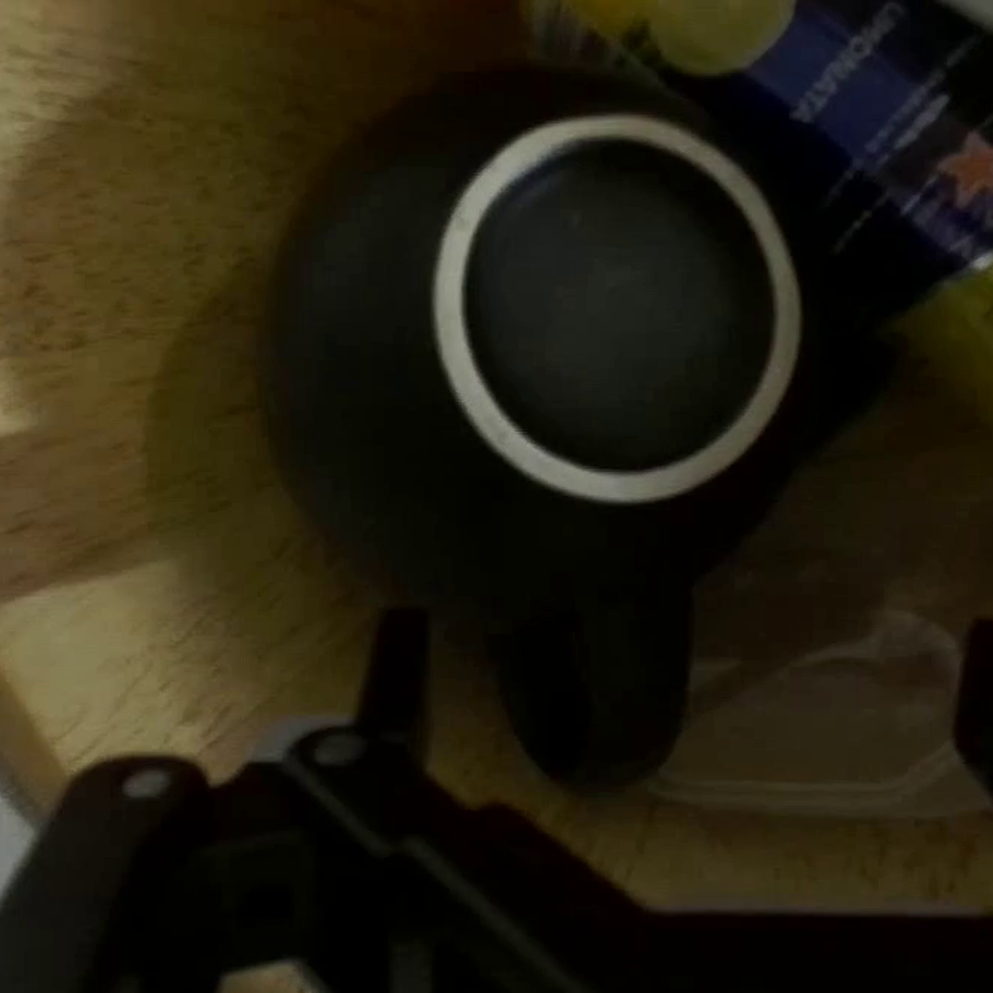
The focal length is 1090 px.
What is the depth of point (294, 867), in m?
0.113
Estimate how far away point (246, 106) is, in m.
0.232
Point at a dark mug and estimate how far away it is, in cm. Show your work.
Position in the image: (383, 433)
Opposite edges: (342, 147), (724, 555)
Apparent size = √((724 - 342)² + (555 - 147)²) = 559 px
Real size ≈ 9.4 cm
Depth = focal length × real size / apparent size = 1090 × 9.4 / 559 = 18.3 cm
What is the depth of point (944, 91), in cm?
19.0
